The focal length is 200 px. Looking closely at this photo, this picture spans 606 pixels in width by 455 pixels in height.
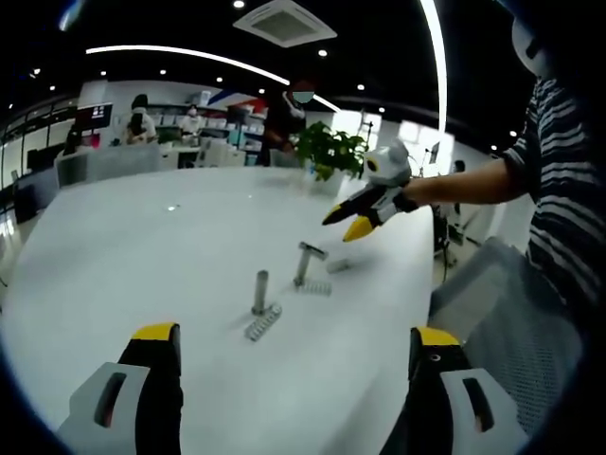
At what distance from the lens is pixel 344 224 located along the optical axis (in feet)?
1.841

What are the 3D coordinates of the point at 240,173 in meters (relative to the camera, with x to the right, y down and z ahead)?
(-0.316, -0.324, 1.003)

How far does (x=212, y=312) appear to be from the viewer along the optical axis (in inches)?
7.89

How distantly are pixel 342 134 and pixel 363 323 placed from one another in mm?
823

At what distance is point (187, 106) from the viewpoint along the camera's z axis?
3.447 metres

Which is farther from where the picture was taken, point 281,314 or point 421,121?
point 421,121

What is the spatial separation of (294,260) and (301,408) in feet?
0.791

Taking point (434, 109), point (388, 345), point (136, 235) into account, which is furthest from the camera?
point (434, 109)

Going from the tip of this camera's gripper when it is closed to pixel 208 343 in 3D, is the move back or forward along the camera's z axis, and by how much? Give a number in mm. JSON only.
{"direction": "forward", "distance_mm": 47}

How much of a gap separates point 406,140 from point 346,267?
5116 millimetres

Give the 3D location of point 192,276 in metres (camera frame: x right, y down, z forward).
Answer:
(-0.148, 0.057, 0.245)

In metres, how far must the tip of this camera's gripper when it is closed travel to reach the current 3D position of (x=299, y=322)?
0.110

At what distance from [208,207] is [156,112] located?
15.329ft

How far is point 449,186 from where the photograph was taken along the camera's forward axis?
11.35 inches

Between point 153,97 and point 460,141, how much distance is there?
7.077 m

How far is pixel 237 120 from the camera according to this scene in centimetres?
339.0

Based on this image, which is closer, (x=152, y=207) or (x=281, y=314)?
(x=281, y=314)

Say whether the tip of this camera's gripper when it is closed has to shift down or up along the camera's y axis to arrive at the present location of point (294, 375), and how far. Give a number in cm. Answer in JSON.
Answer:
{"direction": "down", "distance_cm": 7.1}

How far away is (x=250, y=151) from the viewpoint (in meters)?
4.612

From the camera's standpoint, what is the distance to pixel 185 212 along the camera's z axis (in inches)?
16.83

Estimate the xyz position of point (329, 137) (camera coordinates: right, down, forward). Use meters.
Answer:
(0.130, -0.426, 0.805)

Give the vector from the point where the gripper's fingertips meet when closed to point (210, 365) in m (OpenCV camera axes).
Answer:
(-0.085, 0.060, 0.025)

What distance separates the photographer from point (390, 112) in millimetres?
4087

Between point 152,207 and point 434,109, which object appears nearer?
point 152,207

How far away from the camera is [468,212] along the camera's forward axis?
3213 mm

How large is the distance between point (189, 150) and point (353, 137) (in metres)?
2.502

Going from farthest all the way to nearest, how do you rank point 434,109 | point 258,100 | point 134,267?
point 258,100 > point 434,109 > point 134,267
